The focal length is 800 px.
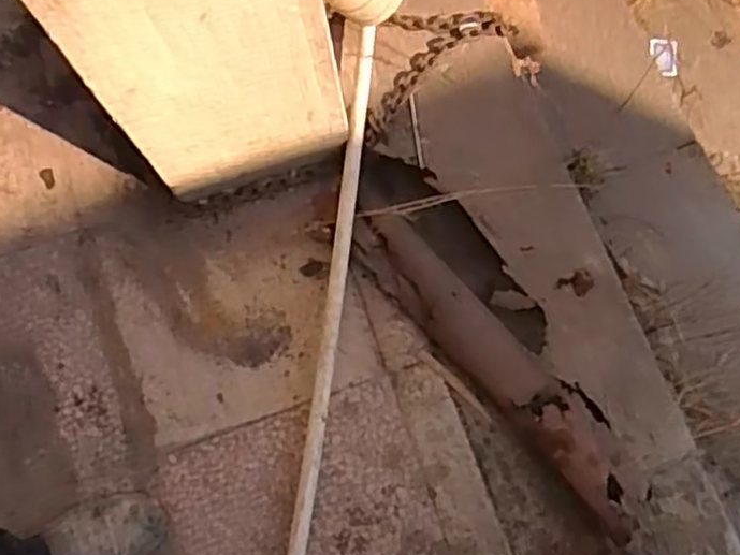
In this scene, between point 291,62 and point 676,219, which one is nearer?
point 291,62

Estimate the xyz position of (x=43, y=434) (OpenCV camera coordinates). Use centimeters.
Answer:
(-50.3, 24.1, 126.0)

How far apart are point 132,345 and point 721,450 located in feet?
3.195

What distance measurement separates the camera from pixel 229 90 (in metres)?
1.068

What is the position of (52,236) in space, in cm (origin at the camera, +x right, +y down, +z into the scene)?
(-53.3, -6.9, 135.7)

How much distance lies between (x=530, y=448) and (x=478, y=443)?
0.252 ft

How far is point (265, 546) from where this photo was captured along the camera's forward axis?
46.41 inches

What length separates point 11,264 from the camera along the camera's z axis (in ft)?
4.413

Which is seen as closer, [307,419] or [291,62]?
[291,62]

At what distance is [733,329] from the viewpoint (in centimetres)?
115.5

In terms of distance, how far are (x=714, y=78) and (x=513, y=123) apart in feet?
2.013

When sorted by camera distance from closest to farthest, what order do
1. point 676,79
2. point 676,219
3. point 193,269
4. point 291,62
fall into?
point 291,62 < point 193,269 < point 676,219 < point 676,79

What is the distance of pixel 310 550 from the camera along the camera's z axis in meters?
1.179

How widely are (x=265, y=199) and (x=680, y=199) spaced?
0.768 metres

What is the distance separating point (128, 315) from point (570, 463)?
2.361ft

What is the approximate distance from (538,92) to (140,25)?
28.11 inches

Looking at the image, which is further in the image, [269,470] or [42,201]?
[42,201]

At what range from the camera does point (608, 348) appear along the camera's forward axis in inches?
49.11

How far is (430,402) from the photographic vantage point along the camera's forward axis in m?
1.226

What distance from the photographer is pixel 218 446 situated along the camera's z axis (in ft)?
4.056

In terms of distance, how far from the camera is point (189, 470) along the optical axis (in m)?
1.228

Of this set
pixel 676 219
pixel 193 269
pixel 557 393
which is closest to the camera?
pixel 557 393

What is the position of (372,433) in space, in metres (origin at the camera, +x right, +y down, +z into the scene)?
(0.003, 0.235, 1.225)
